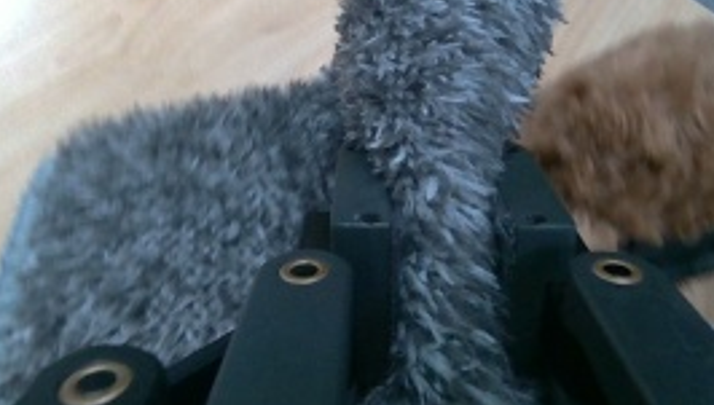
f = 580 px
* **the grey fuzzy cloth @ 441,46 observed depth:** 9.7 centimetres
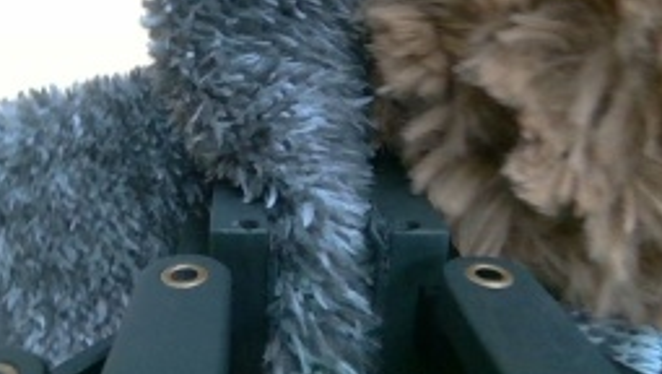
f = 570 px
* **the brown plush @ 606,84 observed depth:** 8.7 centimetres
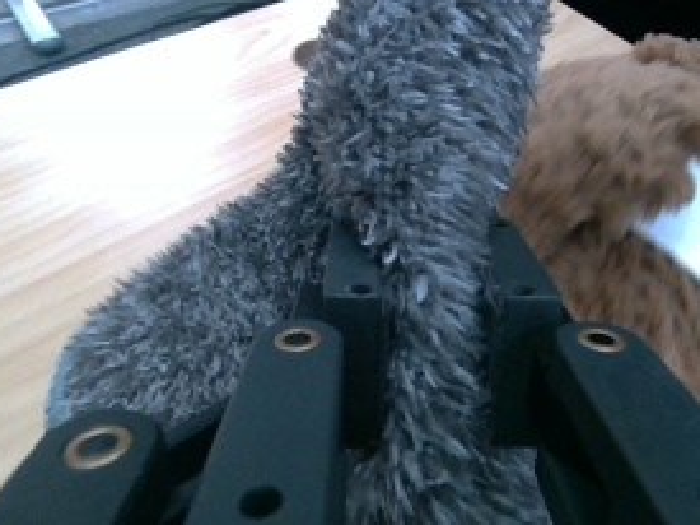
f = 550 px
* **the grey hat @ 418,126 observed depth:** 9.7 centimetres
